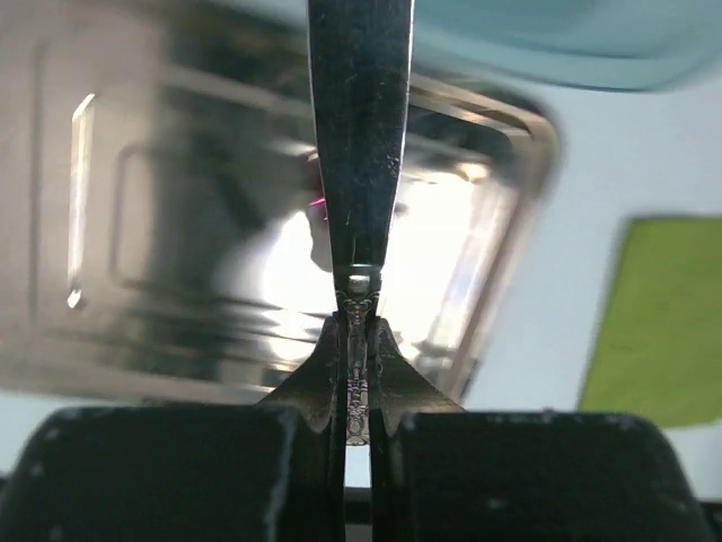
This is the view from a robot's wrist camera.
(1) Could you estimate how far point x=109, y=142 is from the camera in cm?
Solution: 24.9
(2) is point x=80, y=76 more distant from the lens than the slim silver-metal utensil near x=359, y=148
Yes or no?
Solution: Yes.
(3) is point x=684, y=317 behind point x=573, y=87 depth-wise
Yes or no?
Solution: Yes.
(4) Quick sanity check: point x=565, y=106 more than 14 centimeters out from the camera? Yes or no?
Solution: Yes.
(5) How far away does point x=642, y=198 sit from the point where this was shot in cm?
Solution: 31.9
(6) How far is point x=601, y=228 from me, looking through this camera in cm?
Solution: 32.2
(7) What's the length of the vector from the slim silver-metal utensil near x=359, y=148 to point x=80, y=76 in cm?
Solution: 21.3
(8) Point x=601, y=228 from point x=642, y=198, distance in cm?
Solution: 3.6
